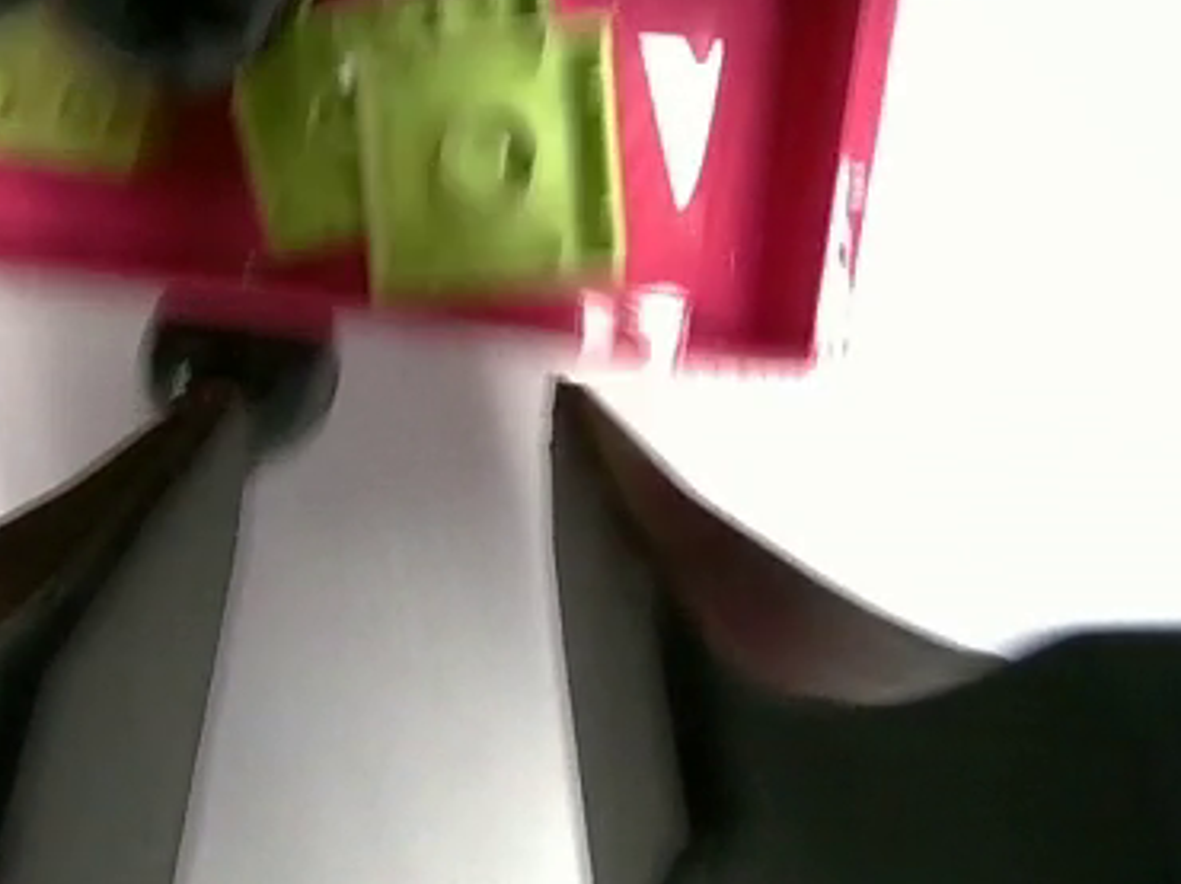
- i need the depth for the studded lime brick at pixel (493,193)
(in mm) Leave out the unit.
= 160
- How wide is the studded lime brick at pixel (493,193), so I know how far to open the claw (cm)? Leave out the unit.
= 3
